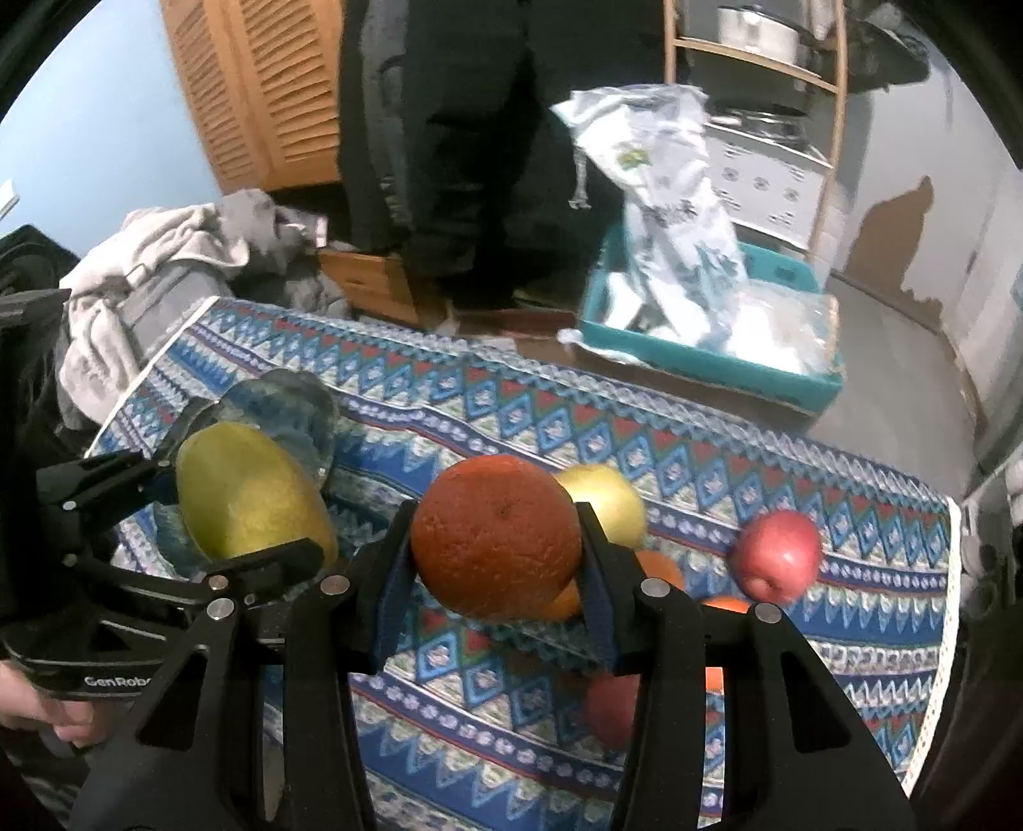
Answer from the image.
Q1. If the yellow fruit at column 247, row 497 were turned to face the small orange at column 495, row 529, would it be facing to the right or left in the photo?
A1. Right.

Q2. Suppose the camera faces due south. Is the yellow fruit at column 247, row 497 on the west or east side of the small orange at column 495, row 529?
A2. East.

